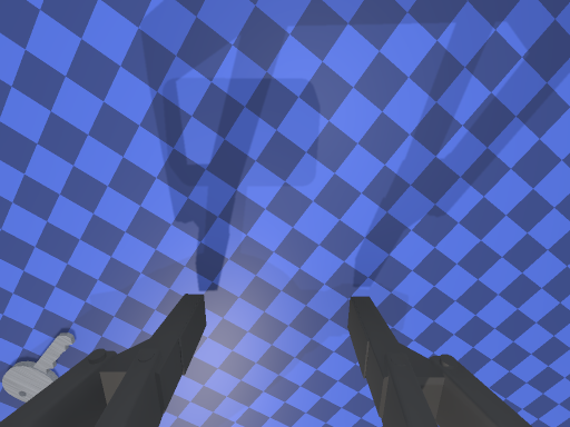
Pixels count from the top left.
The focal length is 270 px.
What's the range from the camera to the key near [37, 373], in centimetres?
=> 14.0 centimetres.
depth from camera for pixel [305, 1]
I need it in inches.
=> 3.7 inches.
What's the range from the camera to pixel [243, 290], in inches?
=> 5.1 inches.
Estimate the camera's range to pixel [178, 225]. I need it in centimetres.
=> 11.9 centimetres.
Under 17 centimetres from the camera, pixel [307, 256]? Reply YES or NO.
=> YES.
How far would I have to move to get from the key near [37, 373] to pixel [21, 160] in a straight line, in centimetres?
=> 11.2 centimetres.
